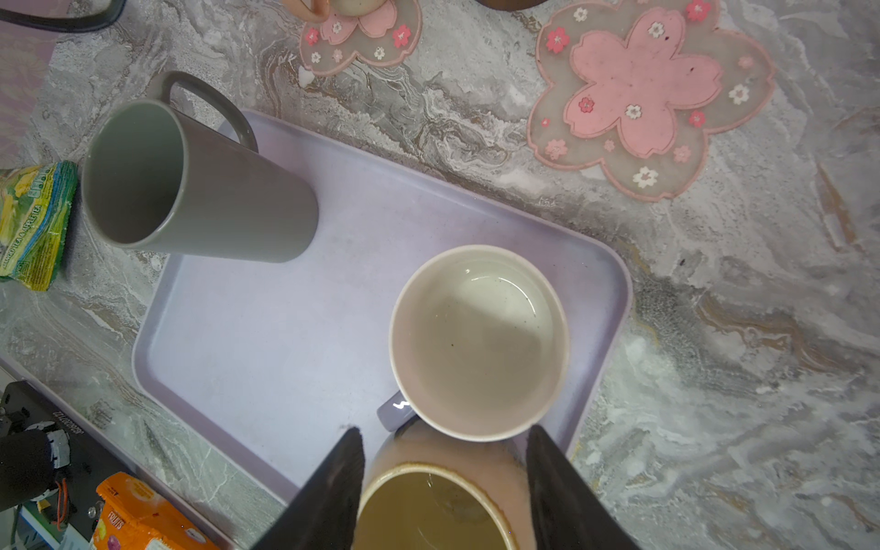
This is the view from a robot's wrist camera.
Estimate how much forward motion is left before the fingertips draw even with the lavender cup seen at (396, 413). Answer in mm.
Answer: Approximately 57 mm.
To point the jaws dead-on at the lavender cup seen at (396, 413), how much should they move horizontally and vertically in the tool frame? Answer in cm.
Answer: Left: 2.4 cm, down: 5.5 cm.
